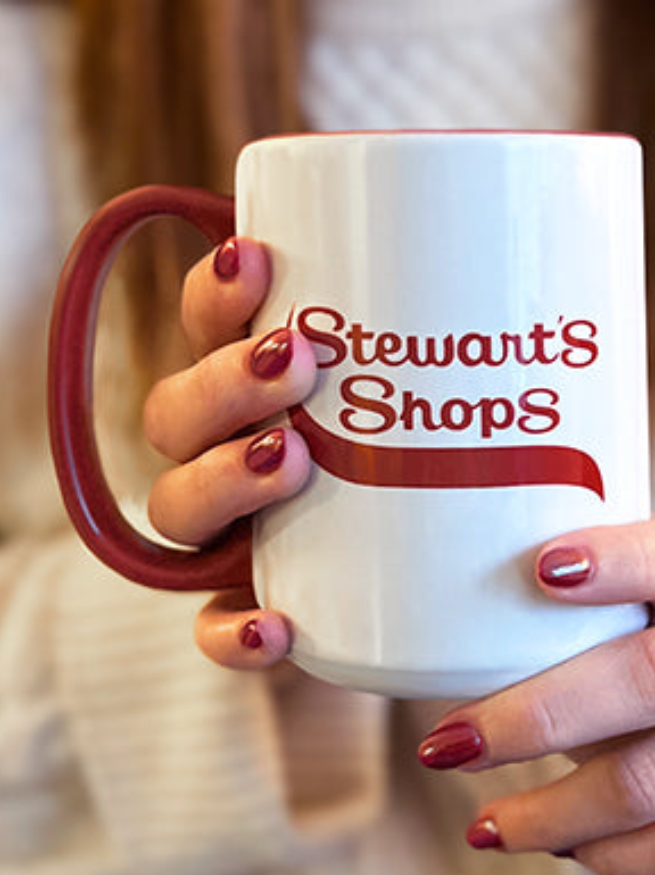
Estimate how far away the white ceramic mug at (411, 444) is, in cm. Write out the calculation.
Edges: (49, 414), (649, 414)
True span ≈ 15.2 cm
Apparent span = 649 − 49 = 600 px
Focal length ≈ 1240 px
Depth = focal length × true span / apparent span = 1240 × 15.2 / 600 = 31.4 cm
